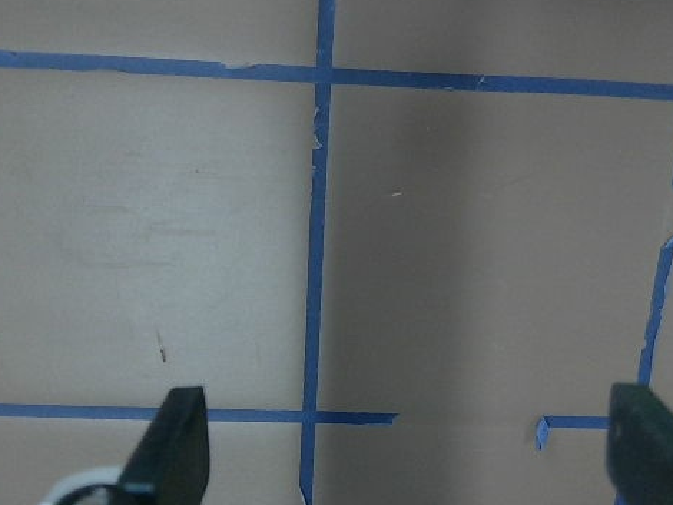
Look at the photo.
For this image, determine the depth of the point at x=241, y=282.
That's 45.1 cm.
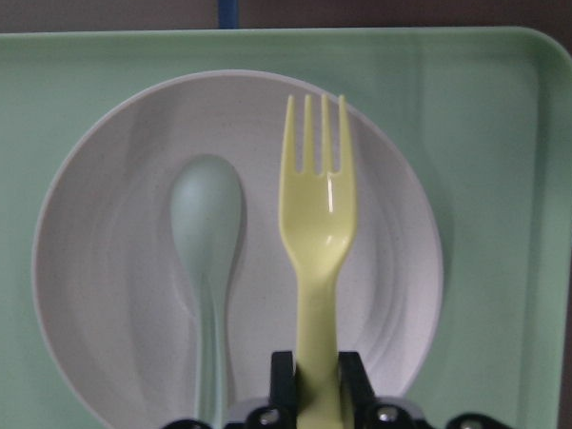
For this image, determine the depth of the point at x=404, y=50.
That's 23.0 cm.
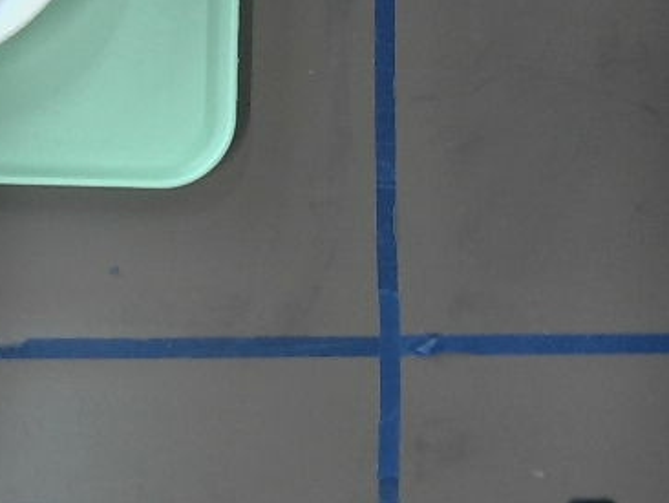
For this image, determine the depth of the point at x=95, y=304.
That's 39.9 cm.
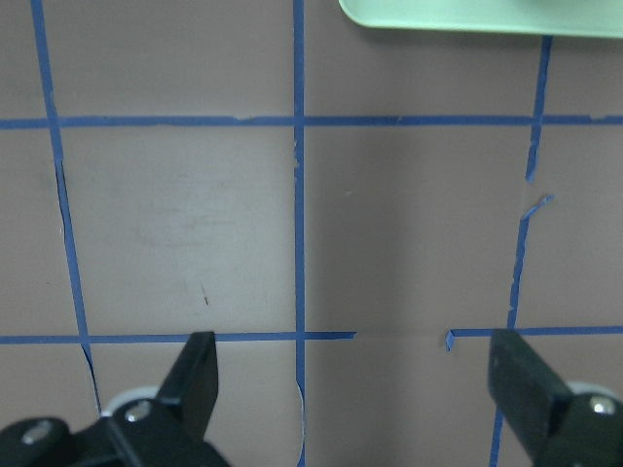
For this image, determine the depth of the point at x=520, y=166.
That's 46.9 cm.
